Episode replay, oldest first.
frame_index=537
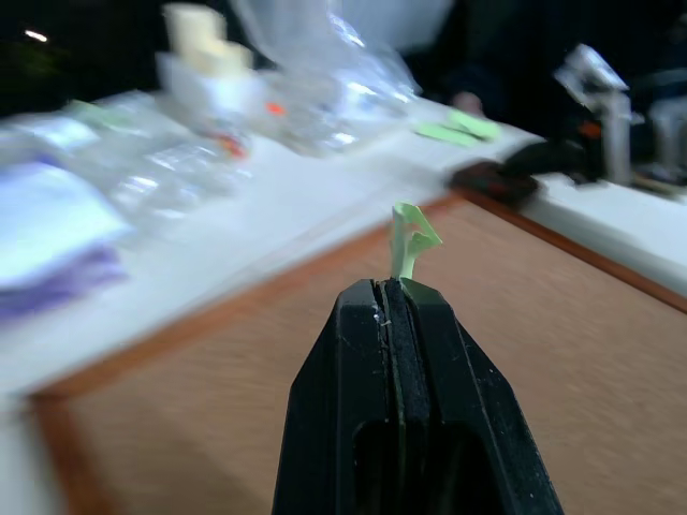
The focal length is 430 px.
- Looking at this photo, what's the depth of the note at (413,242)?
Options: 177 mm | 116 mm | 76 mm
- 116 mm
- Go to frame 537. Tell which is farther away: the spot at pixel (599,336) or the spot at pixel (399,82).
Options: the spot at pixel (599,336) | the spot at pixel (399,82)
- the spot at pixel (399,82)
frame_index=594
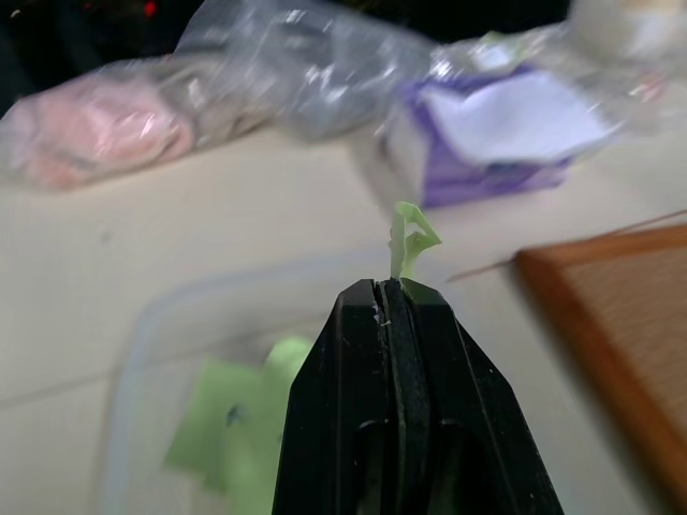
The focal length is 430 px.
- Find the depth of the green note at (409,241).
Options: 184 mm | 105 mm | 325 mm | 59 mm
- 105 mm
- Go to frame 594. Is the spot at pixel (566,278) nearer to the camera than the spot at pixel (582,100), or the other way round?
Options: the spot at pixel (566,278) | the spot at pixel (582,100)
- the spot at pixel (566,278)
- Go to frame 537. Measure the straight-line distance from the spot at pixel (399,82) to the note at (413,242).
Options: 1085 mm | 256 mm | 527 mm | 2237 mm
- 527 mm
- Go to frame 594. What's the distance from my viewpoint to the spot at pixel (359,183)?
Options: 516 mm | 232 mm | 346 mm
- 346 mm
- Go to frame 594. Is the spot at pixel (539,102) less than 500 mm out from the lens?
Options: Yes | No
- Yes
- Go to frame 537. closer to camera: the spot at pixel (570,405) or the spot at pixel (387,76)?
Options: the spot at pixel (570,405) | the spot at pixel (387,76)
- the spot at pixel (570,405)
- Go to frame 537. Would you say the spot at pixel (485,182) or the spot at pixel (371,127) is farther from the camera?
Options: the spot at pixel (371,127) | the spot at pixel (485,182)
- the spot at pixel (371,127)
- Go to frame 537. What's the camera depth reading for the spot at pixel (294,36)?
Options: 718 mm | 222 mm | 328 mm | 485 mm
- 485 mm
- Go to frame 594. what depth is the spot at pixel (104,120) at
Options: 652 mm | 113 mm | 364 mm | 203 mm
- 364 mm
